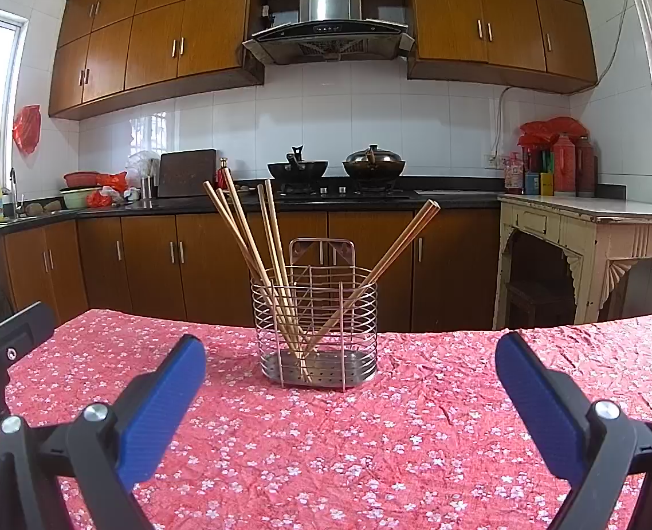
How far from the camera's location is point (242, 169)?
2.049 m

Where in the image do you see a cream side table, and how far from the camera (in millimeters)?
(617, 239), 640 millimeters

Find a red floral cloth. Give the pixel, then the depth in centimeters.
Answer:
(411, 468), 26.4 centimeters

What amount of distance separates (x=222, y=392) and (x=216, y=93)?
2072 mm

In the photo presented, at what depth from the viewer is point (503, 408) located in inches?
12.92

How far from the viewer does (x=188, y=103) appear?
1.995 meters

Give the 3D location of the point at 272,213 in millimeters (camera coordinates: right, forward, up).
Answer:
(-70, 452, 66)

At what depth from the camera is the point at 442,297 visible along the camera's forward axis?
153.5 cm

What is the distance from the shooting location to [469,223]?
1435 millimetres

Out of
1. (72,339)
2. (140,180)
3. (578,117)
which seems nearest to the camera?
(72,339)

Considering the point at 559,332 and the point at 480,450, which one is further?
the point at 559,332

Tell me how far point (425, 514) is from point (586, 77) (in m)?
2.146

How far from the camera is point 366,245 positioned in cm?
151.1

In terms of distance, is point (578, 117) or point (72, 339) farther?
point (578, 117)

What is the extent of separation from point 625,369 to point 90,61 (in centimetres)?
277.0

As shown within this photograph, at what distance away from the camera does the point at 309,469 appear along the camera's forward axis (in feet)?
0.889

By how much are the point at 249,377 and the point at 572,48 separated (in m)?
2.149

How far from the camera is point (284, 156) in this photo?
2.001 metres

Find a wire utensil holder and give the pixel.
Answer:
(317,328)

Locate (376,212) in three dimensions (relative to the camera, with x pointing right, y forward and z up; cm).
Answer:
(21.2, 147.2, 22.0)
